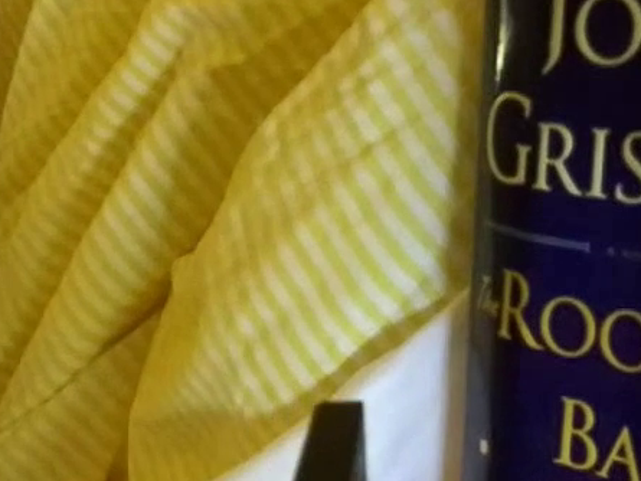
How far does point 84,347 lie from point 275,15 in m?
0.145

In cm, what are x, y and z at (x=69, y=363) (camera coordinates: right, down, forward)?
(-9.2, 4.6, 40.6)

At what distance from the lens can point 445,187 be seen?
0.266 meters

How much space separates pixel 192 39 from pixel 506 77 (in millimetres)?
163

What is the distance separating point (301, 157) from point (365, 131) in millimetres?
22

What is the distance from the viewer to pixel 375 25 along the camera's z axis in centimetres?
26.8

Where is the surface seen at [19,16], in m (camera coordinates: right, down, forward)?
(-0.161, -0.121, 0.611)

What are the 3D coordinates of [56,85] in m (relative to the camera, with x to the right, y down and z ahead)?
(-0.109, -0.064, 0.467)

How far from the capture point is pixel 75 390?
40.5 centimetres

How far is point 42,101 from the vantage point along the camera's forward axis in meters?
0.470

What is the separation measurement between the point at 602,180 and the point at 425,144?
0.206ft

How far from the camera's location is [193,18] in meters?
0.365

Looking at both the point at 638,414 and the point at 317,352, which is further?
the point at 317,352

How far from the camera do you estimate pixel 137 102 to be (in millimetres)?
390

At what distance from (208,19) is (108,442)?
162 millimetres

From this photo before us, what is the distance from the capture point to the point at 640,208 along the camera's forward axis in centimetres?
20.5

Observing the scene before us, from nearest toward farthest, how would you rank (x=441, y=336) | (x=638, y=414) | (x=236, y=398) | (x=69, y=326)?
(x=638, y=414) → (x=441, y=336) → (x=236, y=398) → (x=69, y=326)

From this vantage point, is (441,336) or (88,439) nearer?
(441,336)

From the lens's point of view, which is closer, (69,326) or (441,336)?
(441,336)

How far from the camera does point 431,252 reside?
0.894 ft

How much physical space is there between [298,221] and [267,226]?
0.040 feet

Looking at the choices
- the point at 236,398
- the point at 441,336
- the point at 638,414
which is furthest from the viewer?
the point at 236,398

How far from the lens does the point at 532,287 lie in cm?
22.7
